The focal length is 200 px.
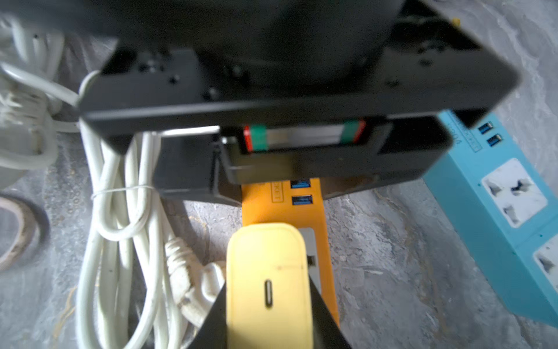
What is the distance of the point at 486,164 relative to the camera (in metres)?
0.136

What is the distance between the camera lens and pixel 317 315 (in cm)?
6.8

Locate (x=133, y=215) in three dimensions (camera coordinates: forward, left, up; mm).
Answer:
(119, 84, -25)

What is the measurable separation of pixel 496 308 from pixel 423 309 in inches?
2.33

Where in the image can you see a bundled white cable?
(120, 211)

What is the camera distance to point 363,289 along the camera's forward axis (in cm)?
14.2

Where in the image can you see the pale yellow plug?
(268, 265)

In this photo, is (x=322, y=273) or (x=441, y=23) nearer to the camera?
(x=441, y=23)

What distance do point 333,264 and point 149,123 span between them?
0.143m

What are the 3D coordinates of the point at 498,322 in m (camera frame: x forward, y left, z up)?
(0.145, -0.169, -0.105)

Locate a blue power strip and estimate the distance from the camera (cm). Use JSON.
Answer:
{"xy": [498, 217], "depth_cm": 12.9}

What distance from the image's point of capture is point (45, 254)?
0.426 feet

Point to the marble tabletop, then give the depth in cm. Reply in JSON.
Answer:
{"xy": [393, 241], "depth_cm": 15.0}

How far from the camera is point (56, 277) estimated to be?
12.8 centimetres

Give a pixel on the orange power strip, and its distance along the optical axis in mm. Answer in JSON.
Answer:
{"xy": [262, 210], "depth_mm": 100}

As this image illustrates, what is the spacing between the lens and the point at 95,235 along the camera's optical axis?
0.120m

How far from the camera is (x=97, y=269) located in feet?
0.393

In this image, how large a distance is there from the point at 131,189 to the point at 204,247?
0.058 m

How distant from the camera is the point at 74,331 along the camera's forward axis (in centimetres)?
12.3

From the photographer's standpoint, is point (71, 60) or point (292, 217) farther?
point (71, 60)

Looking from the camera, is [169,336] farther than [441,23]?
Yes

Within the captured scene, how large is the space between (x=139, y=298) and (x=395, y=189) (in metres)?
0.201
